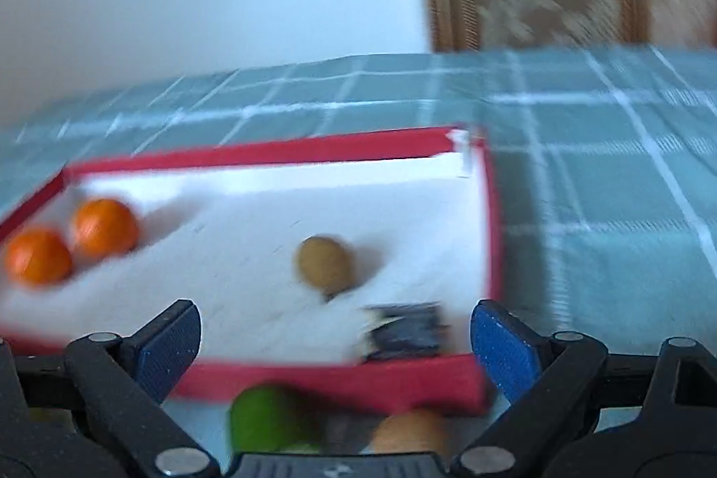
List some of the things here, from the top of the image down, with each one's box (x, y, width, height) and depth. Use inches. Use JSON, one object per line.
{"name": "orange fruit", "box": [72, 198, 68, 61], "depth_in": 11.6}
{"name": "orange fruit", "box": [5, 226, 68, 60], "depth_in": 10.9}
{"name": "light brown round fruit", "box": [295, 236, 61, 65], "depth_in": 9.7}
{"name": "light brown round fruit", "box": [369, 409, 80, 49], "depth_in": 6.0}

